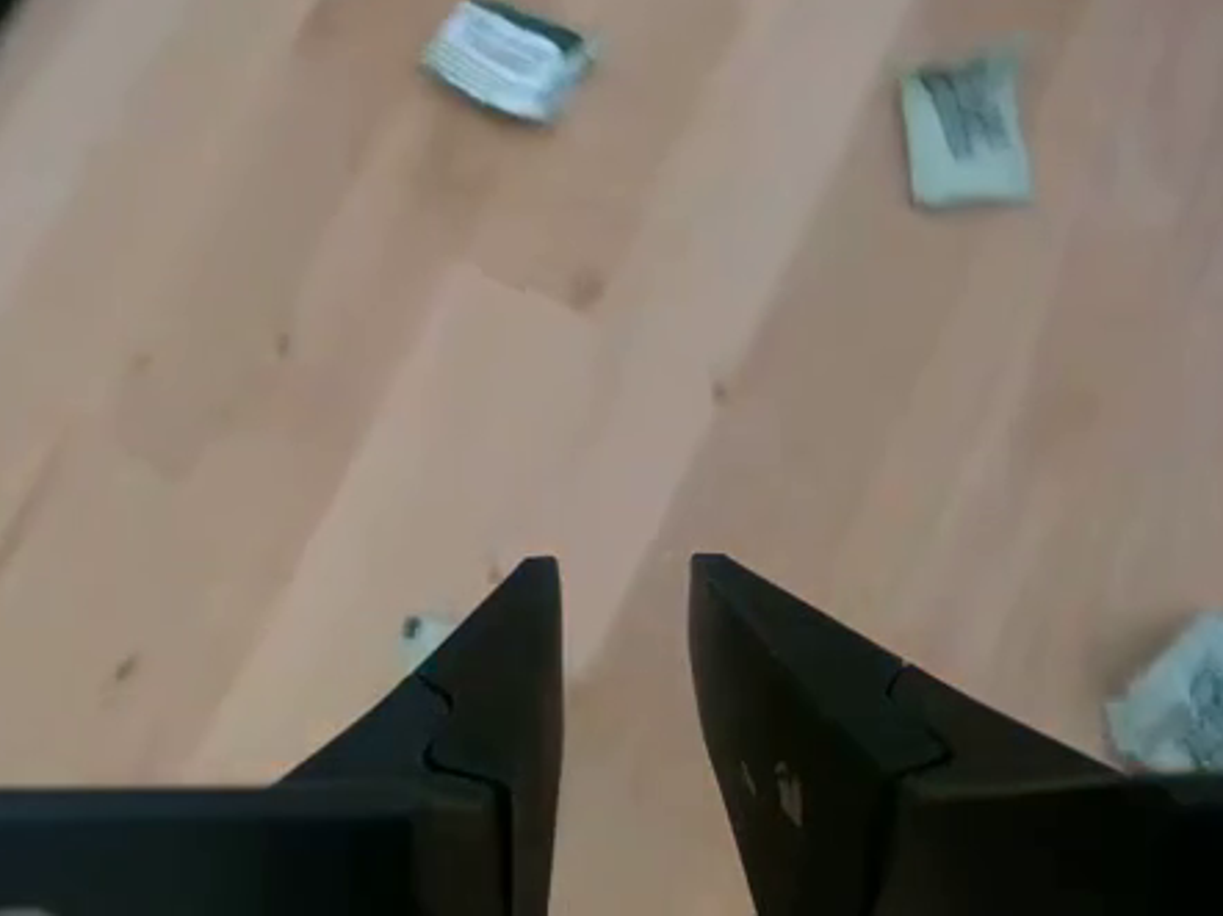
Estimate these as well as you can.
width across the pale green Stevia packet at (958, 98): 3 cm
